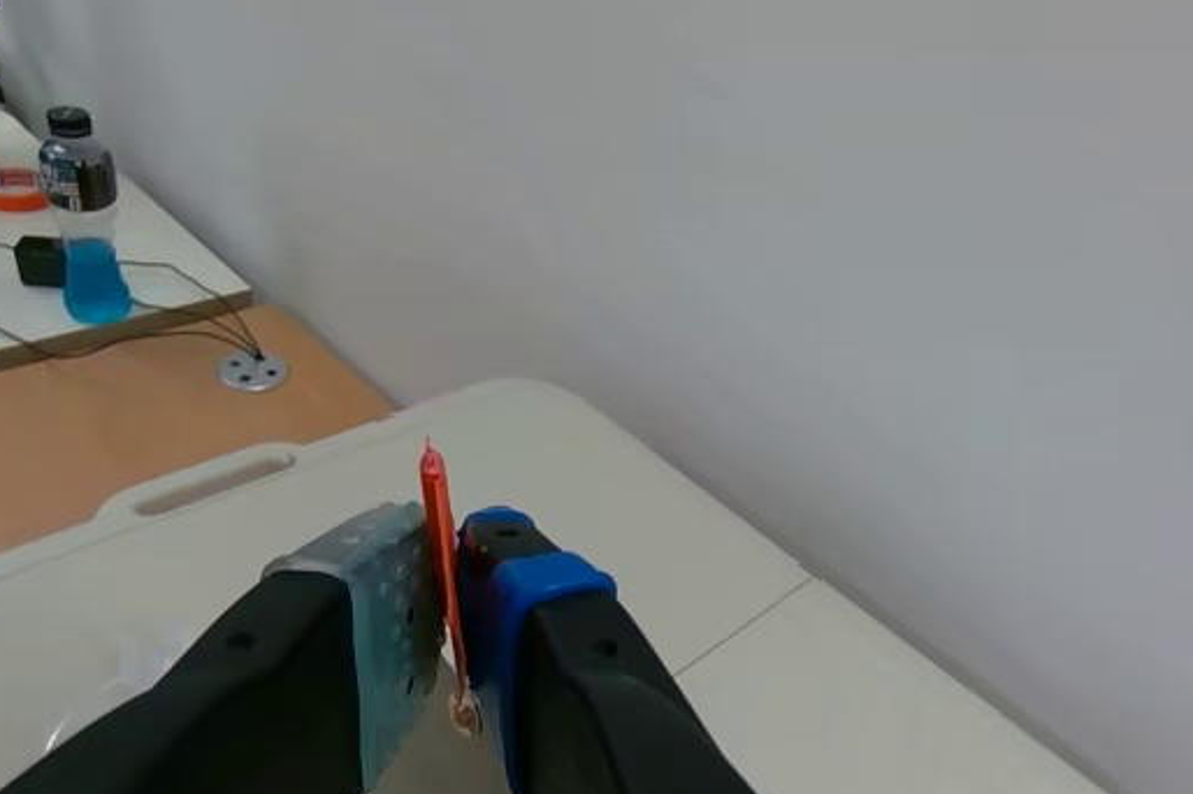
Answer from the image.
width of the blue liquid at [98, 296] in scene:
0.060 metres
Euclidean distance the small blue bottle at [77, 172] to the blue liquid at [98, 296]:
0.148 metres
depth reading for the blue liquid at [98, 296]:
1.009 metres
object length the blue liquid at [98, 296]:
0.091 metres
